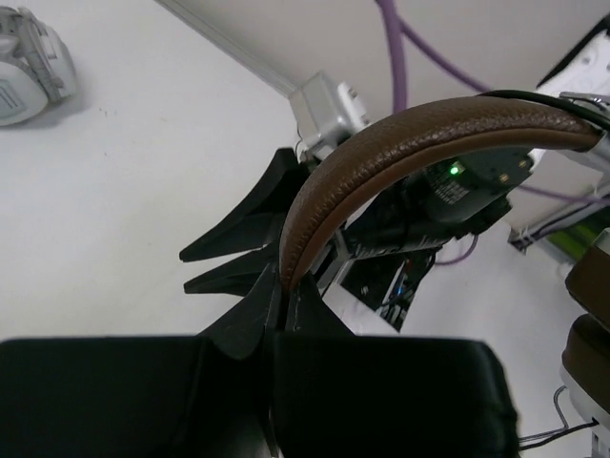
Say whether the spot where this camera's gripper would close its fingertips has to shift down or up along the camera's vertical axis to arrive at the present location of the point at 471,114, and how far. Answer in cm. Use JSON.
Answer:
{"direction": "up", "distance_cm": 4.8}

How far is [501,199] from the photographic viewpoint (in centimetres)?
30.4

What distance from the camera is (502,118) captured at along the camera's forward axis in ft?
0.319

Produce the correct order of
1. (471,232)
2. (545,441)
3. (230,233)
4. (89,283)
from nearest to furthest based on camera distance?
(230,233), (471,232), (89,283), (545,441)

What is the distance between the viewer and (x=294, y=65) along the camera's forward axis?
0.813 meters

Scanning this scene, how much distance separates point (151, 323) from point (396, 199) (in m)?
0.346

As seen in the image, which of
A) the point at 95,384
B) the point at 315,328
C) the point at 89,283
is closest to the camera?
the point at 95,384

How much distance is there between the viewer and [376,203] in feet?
0.854

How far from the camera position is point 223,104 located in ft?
2.251

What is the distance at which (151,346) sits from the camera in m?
0.034

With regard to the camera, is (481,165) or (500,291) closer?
(481,165)

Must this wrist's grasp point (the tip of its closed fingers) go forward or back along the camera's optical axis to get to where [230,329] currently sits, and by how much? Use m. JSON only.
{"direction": "back", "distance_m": 0.065}

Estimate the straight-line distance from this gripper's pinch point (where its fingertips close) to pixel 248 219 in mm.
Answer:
122

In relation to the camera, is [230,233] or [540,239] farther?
[540,239]

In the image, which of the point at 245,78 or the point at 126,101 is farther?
the point at 245,78

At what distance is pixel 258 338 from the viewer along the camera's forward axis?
7.8 cm

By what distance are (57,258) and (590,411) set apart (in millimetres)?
521

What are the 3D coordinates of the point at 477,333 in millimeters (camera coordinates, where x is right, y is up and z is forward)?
(291, -171, 631)

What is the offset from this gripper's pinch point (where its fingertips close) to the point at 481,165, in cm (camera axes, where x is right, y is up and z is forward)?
(10.6, 5.4, 6.1)

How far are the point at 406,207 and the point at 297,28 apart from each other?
24.93 inches

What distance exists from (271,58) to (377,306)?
590mm

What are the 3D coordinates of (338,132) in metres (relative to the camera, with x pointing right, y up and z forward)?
(0.016, 0.048, 0.180)

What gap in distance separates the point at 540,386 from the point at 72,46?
978 mm

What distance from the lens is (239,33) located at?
0.828 m

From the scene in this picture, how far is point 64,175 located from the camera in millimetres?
509

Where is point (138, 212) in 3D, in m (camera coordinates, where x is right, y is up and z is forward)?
(-0.233, 0.028, 0.523)

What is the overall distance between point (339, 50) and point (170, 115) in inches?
14.05
